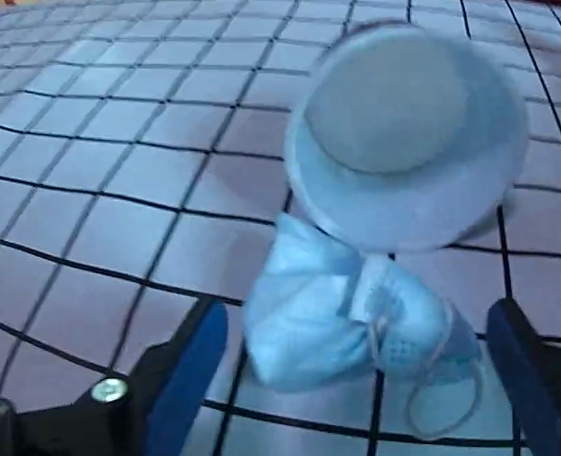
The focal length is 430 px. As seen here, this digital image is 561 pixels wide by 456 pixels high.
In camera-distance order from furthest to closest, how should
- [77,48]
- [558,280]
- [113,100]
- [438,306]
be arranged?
1. [77,48]
2. [113,100]
3. [558,280]
4. [438,306]

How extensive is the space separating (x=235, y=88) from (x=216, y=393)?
174mm

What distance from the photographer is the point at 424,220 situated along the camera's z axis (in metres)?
0.16

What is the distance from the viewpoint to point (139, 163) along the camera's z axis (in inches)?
8.19

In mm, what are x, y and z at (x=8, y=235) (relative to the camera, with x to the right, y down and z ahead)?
(-137, 6, 185)

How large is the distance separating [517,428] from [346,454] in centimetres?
5.5

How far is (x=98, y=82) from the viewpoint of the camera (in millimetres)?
266

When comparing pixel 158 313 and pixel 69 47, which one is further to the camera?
pixel 69 47

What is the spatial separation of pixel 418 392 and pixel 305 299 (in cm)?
4.9

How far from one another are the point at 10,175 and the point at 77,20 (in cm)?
21.6

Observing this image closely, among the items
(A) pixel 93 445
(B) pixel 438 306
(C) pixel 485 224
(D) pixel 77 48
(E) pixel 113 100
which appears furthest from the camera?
(D) pixel 77 48

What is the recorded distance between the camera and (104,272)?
0.17 metres

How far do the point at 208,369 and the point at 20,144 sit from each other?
212 millimetres

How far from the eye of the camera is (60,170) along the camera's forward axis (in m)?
0.21

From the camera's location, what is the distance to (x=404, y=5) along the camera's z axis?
0.995 feet

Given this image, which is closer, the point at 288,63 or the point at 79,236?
the point at 79,236

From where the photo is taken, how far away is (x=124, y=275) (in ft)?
0.54

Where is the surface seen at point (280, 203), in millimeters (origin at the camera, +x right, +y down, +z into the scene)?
(0, -10, 183)

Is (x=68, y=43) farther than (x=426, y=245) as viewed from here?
Yes

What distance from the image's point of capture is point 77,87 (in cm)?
26.4

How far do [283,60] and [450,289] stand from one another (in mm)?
181

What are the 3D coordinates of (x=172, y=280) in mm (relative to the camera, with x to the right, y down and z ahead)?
(-42, 21, 162)

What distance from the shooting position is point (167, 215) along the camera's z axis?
0.604 ft
